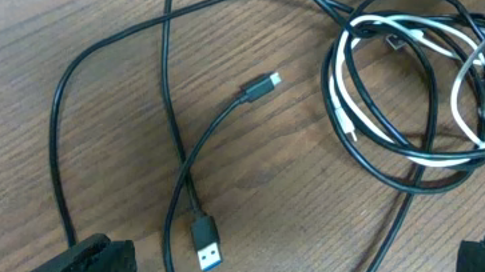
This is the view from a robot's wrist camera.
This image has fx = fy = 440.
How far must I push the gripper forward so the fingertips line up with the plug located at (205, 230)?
12.7 centimeters.
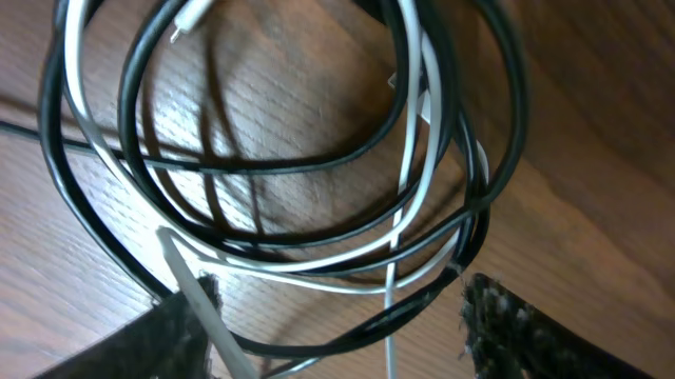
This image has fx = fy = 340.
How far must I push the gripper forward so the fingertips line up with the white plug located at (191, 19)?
5.7 centimeters.
